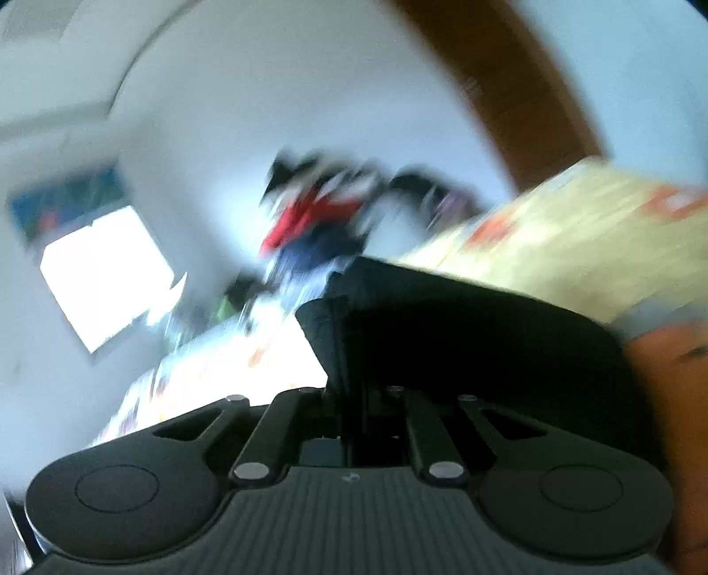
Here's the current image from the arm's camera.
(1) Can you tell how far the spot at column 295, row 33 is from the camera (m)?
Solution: 2.00
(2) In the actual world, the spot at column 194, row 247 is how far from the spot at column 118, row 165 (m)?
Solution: 1.29
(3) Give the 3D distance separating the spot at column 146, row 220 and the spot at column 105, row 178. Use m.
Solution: 0.70
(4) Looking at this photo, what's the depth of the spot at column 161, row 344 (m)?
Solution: 2.22
